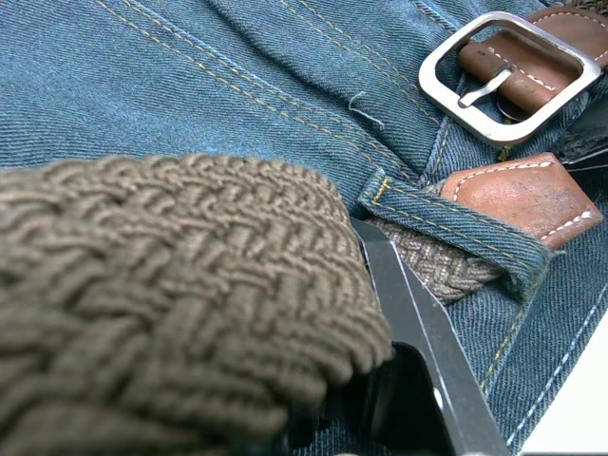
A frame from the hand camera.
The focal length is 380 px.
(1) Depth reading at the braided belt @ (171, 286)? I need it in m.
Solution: 0.048 meters
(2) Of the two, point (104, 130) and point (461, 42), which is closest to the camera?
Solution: point (104, 130)
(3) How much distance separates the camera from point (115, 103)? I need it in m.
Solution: 0.099 meters
